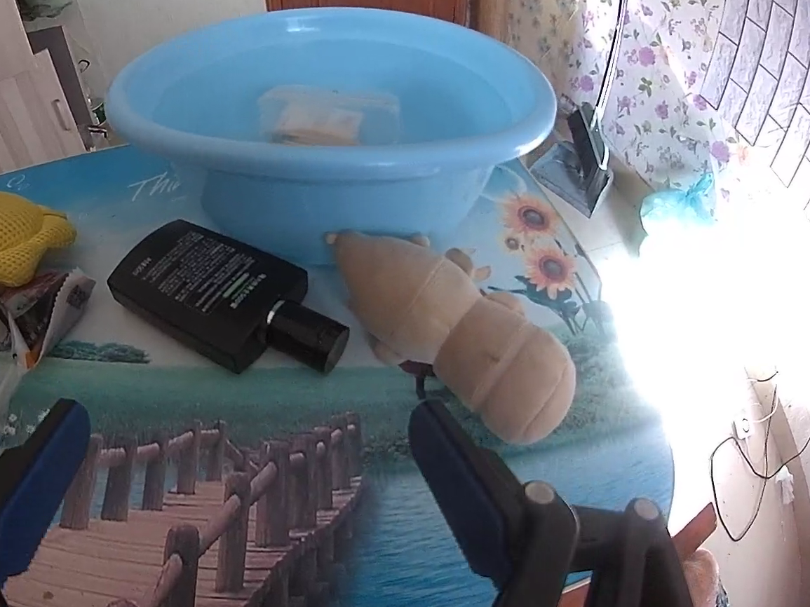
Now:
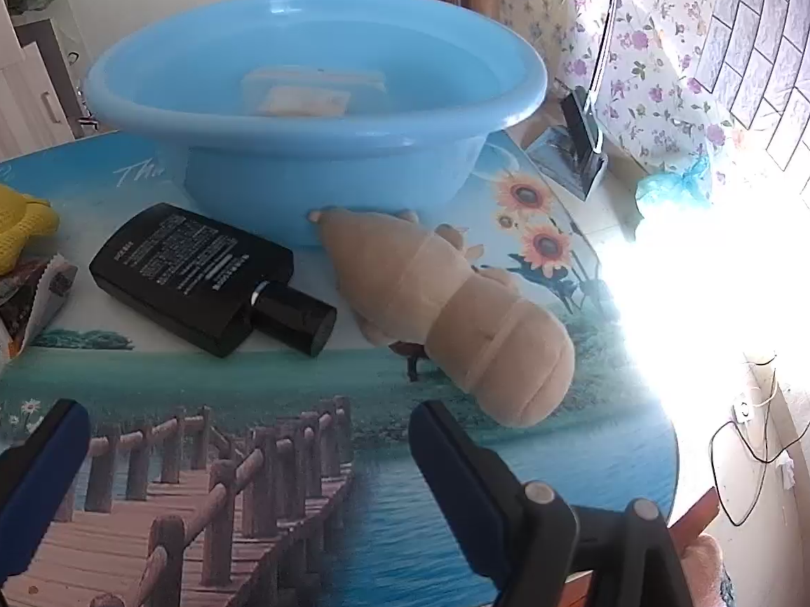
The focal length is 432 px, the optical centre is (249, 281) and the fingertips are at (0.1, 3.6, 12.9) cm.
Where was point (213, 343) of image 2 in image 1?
[229, 359]
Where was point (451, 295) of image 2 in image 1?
[459, 318]
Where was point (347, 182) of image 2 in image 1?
[362, 206]
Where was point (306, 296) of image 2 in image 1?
[320, 316]
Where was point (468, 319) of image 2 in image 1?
[476, 342]
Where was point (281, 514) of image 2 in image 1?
[293, 524]
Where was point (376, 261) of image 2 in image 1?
[388, 284]
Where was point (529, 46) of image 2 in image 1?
[538, 71]
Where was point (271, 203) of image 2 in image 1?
[287, 224]
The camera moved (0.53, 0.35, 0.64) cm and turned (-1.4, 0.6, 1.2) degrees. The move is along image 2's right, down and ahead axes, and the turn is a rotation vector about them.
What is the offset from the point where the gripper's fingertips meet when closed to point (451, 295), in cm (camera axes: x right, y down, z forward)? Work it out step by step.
Same point in image 1: (459, 318)
Lens distortion: too large to triangulate
Depth ~ 14.6 cm
Right of the camera ~ 7.4 cm
Down from the camera ~ 0.5 cm
Offset = (right, down, depth) - fingertips = (7.4, 0.5, 14.6) - (0.1, 3.6, 12.9) = (7.3, -3.1, 1.7) cm
Between the fingers? no
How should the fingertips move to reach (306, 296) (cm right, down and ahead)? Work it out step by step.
Same point in image 1: (320, 316)
Lens distortion: small
Without the rotation = (320, 316) rotated by (1.4, -0.6, -1.2) degrees = (316, 304)
Shift in x = 316 - 306 = 10 px
Pixels from centre = 316 - 249 = 67 px
Depth = (focal length * move right - pixels from centre * move ahead) / shift = (432 * 0.53 - 67 * 0.64) / 10 = (228.96 - 42.88) / 10 = 186.08 / 10 = 18.6 cm
Right of the camera = (x - centre x) * depth / focal length = (306 - 249) * 18.6 / 432 = 2.5 cm
Down from the camera = (y - centre y) * depth / focal length = (296 - 281) * 18.6 / 432 = 0.6 cm
Offset = (right, down, depth) - fingertips = (2.5, 0.6, 18.6) - (0.1, 3.6, 12.9) = (2.4, -3.0, 5.7) cm
Between the fingers? no
